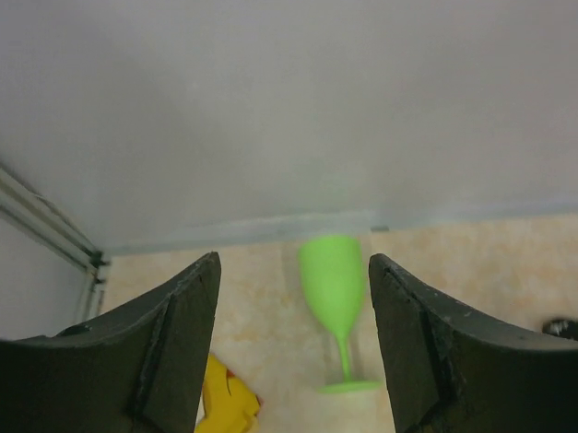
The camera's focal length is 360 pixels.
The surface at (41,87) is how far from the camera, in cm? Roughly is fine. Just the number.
33
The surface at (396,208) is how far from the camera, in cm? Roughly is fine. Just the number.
54
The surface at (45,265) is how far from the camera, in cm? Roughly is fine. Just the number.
50
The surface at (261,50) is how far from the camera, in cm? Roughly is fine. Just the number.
32
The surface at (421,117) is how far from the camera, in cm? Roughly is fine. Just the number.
39
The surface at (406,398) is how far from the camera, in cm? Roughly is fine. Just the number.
10
